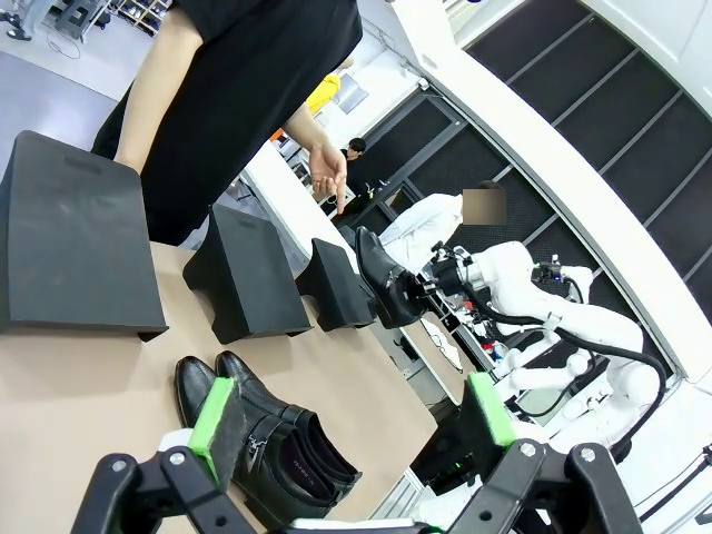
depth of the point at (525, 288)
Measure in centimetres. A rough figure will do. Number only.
87
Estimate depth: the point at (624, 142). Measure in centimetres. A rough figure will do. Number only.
337
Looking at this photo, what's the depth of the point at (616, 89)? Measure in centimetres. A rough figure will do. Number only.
342
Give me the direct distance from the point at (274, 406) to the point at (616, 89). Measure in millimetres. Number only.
4681
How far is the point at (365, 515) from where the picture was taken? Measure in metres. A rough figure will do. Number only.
0.59
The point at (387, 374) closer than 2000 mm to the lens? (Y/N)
Y
